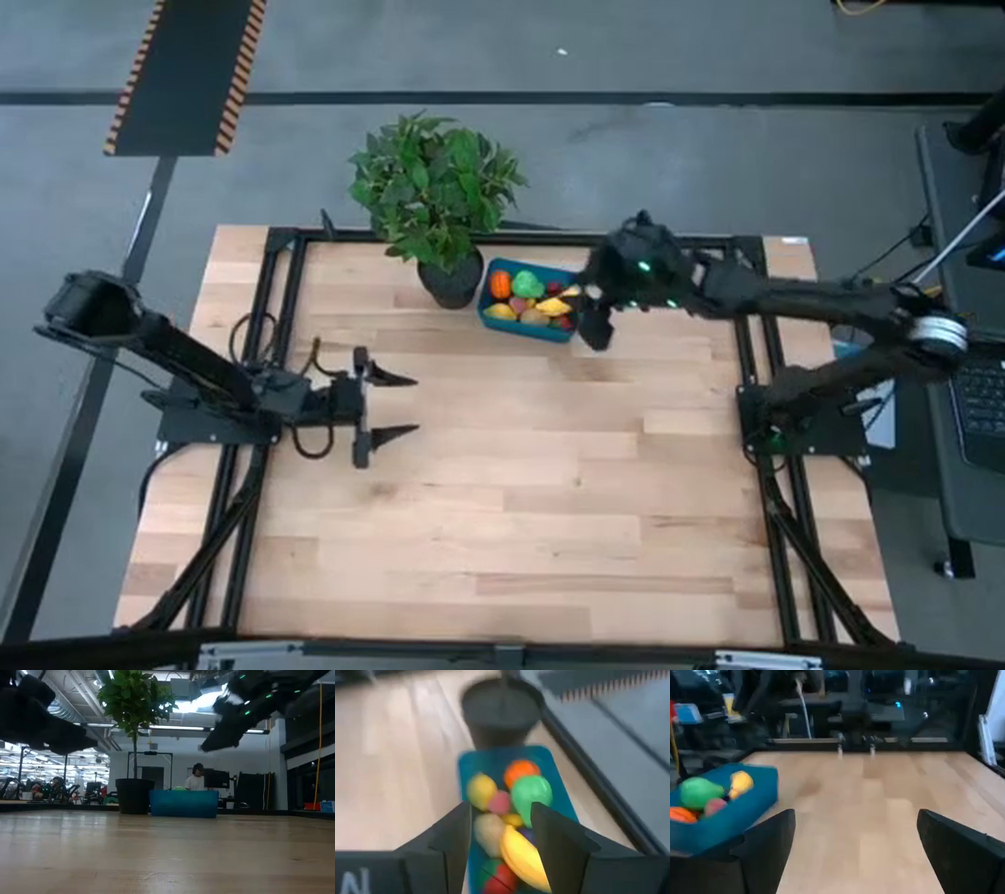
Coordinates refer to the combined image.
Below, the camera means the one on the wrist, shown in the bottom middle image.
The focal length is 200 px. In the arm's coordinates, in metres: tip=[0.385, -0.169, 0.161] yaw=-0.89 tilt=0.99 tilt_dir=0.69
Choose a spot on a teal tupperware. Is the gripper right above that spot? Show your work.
Teal tupperware: pixel (562, 805)
Where the gripper would land: (491, 872)
Gap right in the image ≈ 0.088 m
Gap up in the image ≈ 0.073 m
Image right, in the arm's axes = (cos(yaw), sin(yaw)) = (cos(-0.89), sin(-0.89)) = (0.629, -0.777)
Image up, in the arm's axes = (-sin(yaw), cos(yaw)) = (0.777, 0.629)
Move = gap right × image right + gap up × image up = 0.088 × (0.629, -0.777) + 0.073 × (0.777, 0.629) = (0.112, -0.022) m
New position = tip + move = (0.385, -0.169) + (0.112, -0.022) = (0.497, -0.191) m
Distance to move = √(0.112² + (-0.022)²) = 0.114 m
Lined up (within 0.02 m)? 0.114 ≥ 0.02, so no
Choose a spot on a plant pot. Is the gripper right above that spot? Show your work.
Plant pot: pixel (500, 708)
Where the gripper would land: (491, 872)
Gap right in the image ≈ 0.018 m
Gap up in the image ≈ 0.217 m
Image right, in the arm's axes = (cos(yaw), sin(yaw)) = (cos(-0.89), sin(-0.89)) = (0.629, -0.777)
Image up, in the arm's axes = (-sin(yaw), cos(yaw)) = (0.777, 0.629)
Move = gap right × image right + gap up × image up = 0.018 × (0.629, -0.777) + 0.217 × (0.777, 0.629) = (0.180, 0.123) m
New position = tip + move = (0.385, -0.169) + (0.180, 0.123) = (0.565, -0.046) m
Distance to move = √(0.180² + 0.123²) = 0.218 m
Lined up (within 0.02 m)? 0.218 ≥ 0.02, so no
